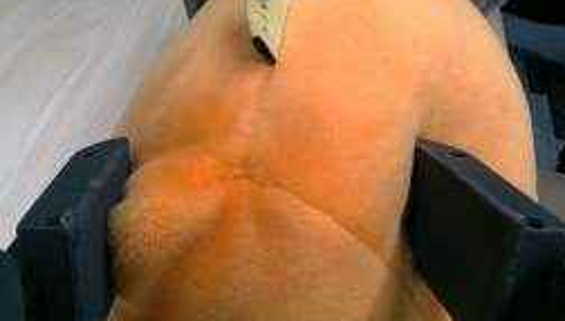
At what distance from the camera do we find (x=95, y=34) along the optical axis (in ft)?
0.811

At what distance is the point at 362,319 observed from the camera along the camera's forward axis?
0.084 meters

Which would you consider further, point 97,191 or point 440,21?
point 440,21

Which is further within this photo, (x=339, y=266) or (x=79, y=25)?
(x=79, y=25)

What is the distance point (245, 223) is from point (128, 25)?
21.3 cm

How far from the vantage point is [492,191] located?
0.076 metres

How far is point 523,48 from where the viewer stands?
149.3cm

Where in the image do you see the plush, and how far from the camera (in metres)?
(308, 209), 0.078 metres

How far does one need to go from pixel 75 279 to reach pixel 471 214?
59mm

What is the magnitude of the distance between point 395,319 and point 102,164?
0.189 feet

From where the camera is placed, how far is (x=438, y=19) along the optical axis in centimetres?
10.0

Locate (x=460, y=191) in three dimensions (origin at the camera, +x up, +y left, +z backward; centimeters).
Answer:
(-0.5, -2.8, -8.0)

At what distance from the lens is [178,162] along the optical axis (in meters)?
0.081

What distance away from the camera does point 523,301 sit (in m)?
0.072

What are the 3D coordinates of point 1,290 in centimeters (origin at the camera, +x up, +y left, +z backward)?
(-1.6, 3.5, -5.7)

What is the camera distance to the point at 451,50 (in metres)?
0.099
